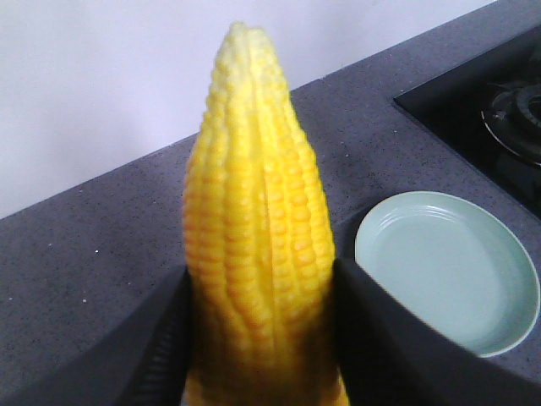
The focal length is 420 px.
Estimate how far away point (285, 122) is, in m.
0.103
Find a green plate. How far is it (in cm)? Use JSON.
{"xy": [448, 260], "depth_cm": 47.8}
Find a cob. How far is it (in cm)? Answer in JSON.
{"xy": [259, 245], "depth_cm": 9.6}
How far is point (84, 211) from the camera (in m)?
0.508
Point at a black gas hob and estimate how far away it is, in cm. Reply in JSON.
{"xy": [482, 106], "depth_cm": 64.3}
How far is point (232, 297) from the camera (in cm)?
9.6
